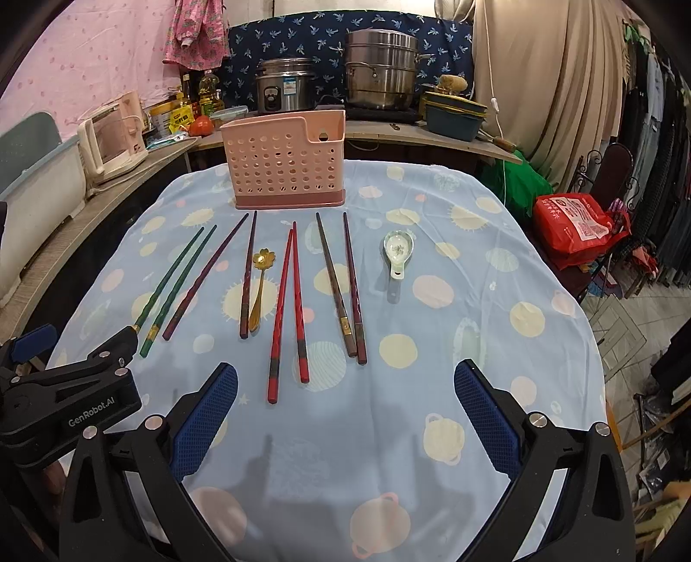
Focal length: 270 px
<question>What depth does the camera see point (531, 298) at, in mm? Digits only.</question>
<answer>266</answer>
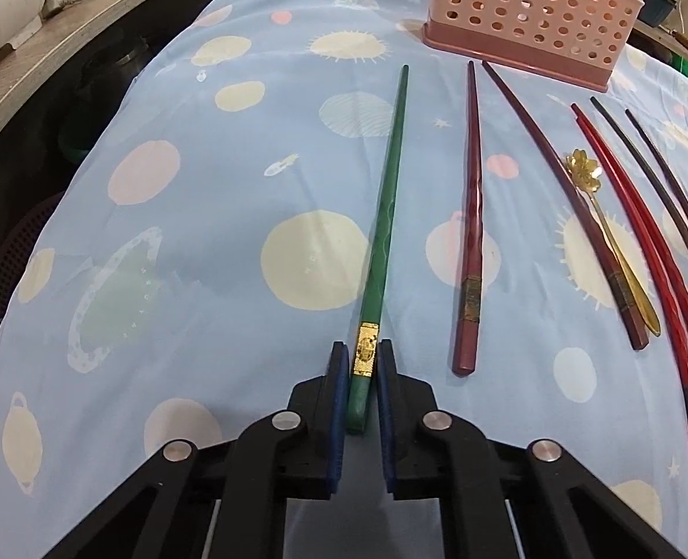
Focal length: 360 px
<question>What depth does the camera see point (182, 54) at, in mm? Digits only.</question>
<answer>246</answer>
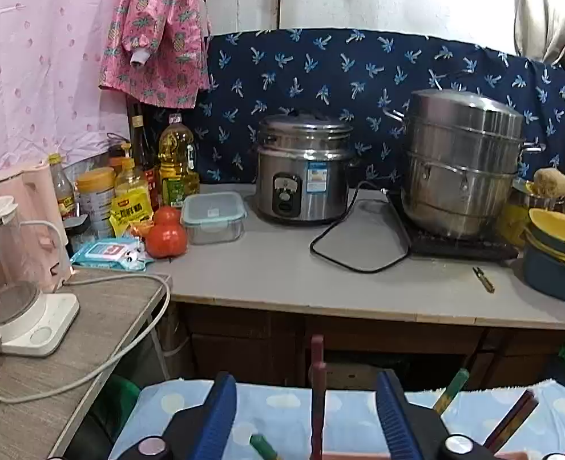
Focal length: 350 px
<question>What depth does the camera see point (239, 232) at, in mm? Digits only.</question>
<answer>822</answer>
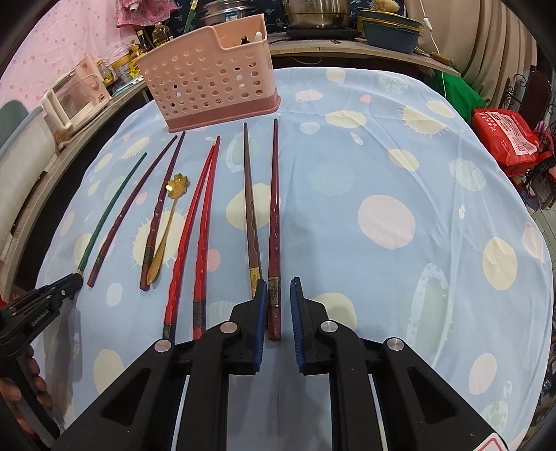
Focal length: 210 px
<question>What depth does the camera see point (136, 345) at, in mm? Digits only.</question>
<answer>124</answer>
